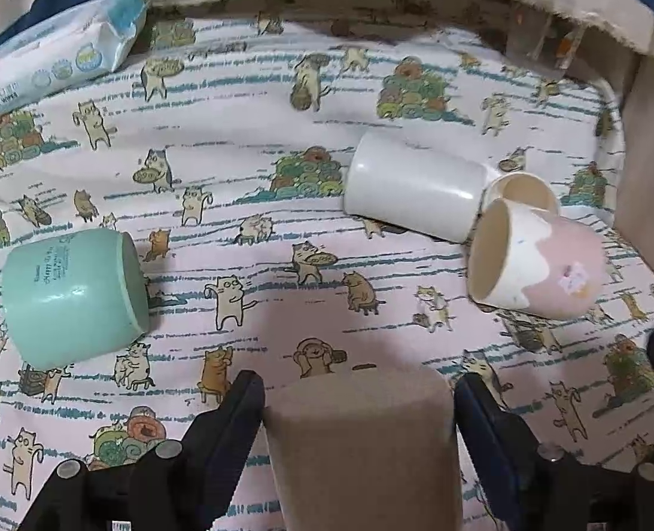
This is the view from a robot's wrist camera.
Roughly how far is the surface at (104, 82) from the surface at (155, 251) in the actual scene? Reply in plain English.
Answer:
Somewhere around 163 mm.
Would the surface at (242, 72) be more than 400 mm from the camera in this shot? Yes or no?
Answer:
no
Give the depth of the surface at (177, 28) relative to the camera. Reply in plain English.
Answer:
Estimated at 309 mm.
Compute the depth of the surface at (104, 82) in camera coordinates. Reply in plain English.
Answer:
Its depth is about 246 mm.
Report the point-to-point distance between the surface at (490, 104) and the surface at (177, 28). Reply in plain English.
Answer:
It's about 341 mm.
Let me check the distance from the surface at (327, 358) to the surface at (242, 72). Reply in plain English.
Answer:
Estimated: 237 mm.
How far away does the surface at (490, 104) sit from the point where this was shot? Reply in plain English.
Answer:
Roughly 331 mm from the viewpoint.
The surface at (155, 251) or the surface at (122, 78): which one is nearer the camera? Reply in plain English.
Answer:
The surface at (122, 78) is closer to the camera.
